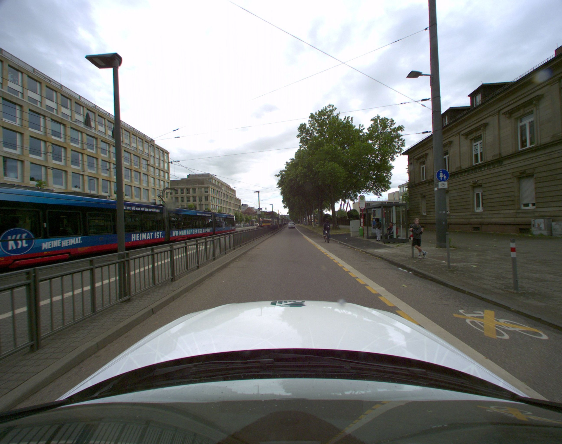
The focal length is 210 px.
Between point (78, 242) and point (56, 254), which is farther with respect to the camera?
point (78, 242)

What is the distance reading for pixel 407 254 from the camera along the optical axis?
29.5 feet

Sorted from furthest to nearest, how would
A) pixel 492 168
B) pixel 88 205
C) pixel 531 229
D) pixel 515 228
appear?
pixel 492 168, pixel 515 228, pixel 531 229, pixel 88 205

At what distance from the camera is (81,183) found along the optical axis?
36633mm

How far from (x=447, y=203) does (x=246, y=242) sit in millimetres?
19986

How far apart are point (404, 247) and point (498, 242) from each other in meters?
4.94

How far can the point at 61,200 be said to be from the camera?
10049mm

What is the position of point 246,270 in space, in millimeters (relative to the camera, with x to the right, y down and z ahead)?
(-1281, 1637, 6967)

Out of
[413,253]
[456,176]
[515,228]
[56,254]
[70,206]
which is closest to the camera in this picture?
[413,253]

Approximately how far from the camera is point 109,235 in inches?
492

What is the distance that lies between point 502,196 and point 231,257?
1903 cm

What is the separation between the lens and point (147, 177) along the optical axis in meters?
53.5

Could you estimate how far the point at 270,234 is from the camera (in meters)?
27.4

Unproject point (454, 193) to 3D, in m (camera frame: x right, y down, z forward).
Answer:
(15.60, -2.43, 19.28)

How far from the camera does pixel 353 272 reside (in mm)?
6550

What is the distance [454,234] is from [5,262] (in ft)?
81.9

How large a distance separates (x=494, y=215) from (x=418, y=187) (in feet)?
32.4

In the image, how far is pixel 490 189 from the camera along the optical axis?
1586 cm

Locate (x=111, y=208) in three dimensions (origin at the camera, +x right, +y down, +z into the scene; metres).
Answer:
(-10.56, -0.74, 12.82)

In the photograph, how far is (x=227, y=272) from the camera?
663 centimetres

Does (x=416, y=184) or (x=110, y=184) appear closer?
(x=416, y=184)

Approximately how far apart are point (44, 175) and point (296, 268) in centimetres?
4405

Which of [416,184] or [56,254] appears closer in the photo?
[56,254]
